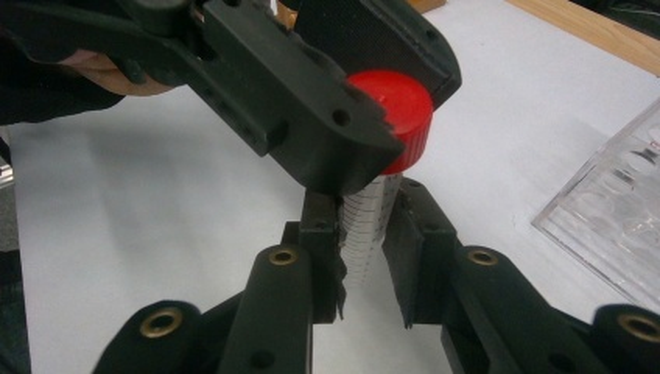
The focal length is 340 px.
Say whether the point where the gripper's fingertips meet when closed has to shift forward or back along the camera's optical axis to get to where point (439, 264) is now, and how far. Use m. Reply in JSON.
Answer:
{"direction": "back", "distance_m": 0.036}

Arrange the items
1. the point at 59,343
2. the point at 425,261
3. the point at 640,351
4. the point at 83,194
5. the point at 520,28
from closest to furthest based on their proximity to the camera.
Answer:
1. the point at 640,351
2. the point at 425,261
3. the point at 59,343
4. the point at 83,194
5. the point at 520,28

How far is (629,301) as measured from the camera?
0.19 meters

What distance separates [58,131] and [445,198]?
1.039ft

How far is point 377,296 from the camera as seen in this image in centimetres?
19.6

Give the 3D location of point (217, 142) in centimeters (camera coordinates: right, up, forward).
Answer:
(-9.0, 3.5, 27.0)

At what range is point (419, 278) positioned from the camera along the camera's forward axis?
78 millimetres

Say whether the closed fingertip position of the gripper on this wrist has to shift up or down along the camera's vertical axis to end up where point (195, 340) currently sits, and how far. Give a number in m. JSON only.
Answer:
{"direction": "down", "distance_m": 0.019}

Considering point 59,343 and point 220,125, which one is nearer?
point 59,343

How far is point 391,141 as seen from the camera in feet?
0.23

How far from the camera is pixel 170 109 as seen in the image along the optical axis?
0.29 m

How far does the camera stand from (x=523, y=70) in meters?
0.31

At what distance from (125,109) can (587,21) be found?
0.50 metres

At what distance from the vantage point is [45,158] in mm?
265

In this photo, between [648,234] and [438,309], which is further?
[648,234]

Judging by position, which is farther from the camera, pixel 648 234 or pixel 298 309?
pixel 648 234

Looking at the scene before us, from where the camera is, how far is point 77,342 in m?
0.19

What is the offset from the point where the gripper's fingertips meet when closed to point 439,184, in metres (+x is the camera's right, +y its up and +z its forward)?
(0.069, 0.008, 0.128)

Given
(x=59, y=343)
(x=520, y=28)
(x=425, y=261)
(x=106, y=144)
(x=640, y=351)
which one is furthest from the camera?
(x=520, y=28)

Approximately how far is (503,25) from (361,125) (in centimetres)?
35.6

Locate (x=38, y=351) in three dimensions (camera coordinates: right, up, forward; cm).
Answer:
(-15.8, -9.0, 18.3)

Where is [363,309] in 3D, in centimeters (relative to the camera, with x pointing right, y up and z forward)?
(1.9, -7.0, 19.2)

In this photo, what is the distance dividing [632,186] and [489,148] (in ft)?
0.35

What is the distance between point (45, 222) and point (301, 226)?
0.24 m

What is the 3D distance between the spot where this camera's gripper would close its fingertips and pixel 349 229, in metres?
0.02

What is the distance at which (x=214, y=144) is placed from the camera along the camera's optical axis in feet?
0.89

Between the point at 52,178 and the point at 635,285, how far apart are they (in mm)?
393
